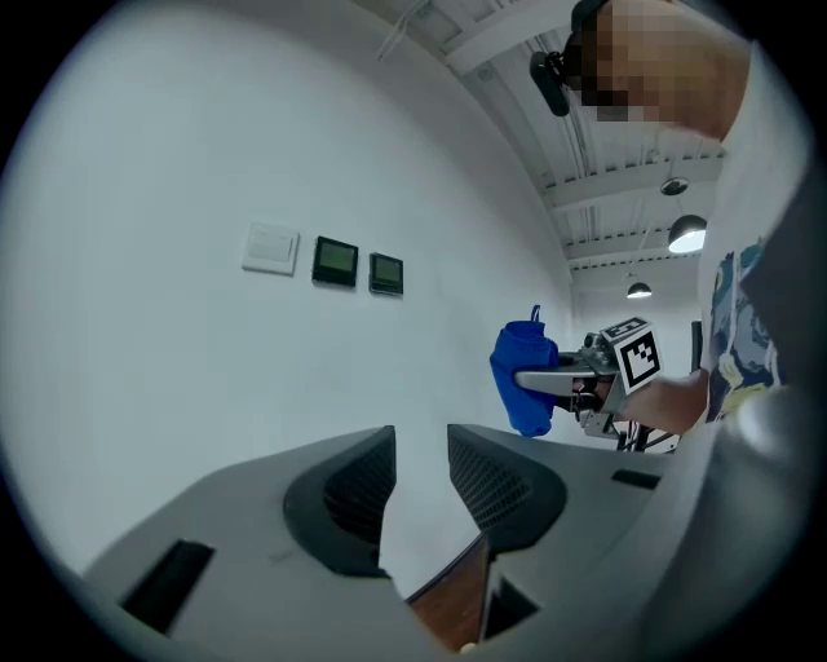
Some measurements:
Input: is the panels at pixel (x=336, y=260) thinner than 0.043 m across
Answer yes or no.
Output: no
